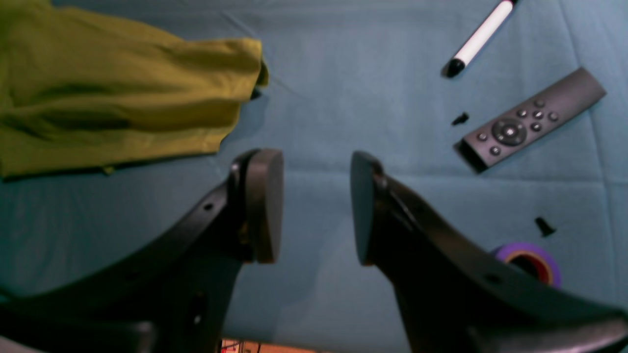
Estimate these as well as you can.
Prompt: Now find how far pixel (285, 333) is from pixel (449, 250). (in inches) Answer in JSON.
Response: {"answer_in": 9.5}

Prompt: Which one is farther, camera-wise: pixel (112, 147) or pixel (67, 299)? Answer in JSON.
Response: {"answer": "pixel (112, 147)"}

Prompt: farther from camera: pixel (481, 160) or pixel (449, 250)? Answer in JSON.
Response: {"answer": "pixel (481, 160)"}

Prompt: Range to pixel (285, 333), in inches? Answer in JSON.
Response: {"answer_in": 10.0}

Prompt: Find the depth of pixel (466, 115). (in inches) Answer in JSON.
Response: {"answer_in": 11.6}

Prompt: Can you measure pixel (67, 299) to pixel (481, 160), in inches? Answer in JSON.
Response: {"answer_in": 12.7}

Prompt: How far does pixel (484, 221) lie from the point of view of this shot, in inches? Answer in JSON.
Response: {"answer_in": 10.4}

Prompt: If I drew a straight line from pixel (484, 221) to pixel (112, 147), how long would it be, in inches? Answer in JSON.
Response: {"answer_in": 16.9}

